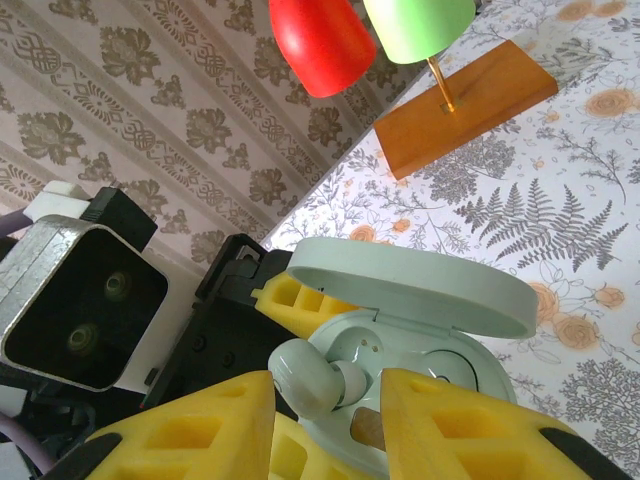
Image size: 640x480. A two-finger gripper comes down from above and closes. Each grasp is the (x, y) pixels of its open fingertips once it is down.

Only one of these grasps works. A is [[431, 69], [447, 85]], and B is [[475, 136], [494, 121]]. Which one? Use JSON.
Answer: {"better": "A", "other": "too_narrow"}

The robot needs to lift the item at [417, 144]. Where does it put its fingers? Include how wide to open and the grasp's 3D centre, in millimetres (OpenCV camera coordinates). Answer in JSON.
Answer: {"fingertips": [[424, 88], [451, 63]], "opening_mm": 45, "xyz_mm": [144, -205, 487]}

